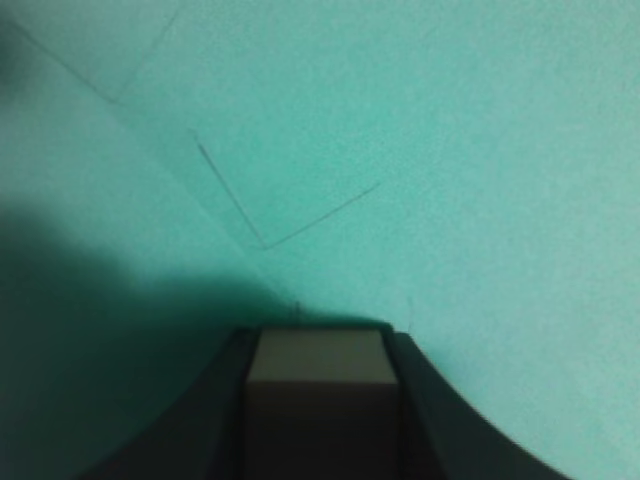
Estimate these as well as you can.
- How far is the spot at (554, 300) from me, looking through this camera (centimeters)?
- It's 12.3 cm away.
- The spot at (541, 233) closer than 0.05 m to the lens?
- No.
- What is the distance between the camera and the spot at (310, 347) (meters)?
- I'd estimate 0.108 m.
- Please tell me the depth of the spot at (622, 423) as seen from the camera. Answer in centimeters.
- Estimated at 13.2 cm.
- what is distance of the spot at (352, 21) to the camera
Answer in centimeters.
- Roughly 10.7 cm from the viewpoint.
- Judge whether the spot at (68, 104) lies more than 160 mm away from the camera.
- No.
